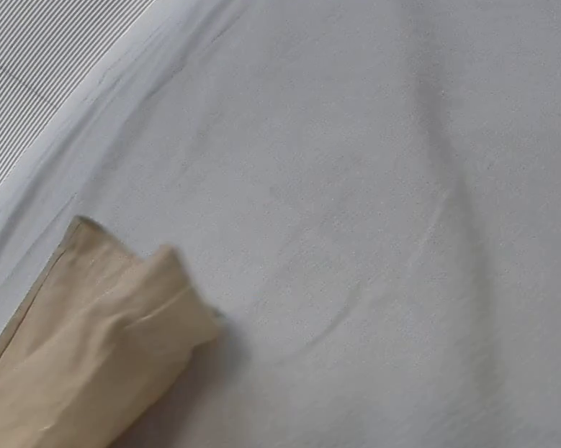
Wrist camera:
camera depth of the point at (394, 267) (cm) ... 12
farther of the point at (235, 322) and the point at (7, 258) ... point at (7, 258)
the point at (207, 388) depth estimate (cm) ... 12
